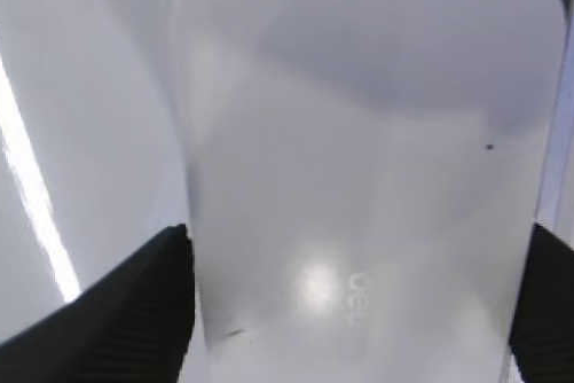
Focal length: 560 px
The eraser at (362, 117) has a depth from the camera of 9.9 cm.
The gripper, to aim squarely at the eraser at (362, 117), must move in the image up.
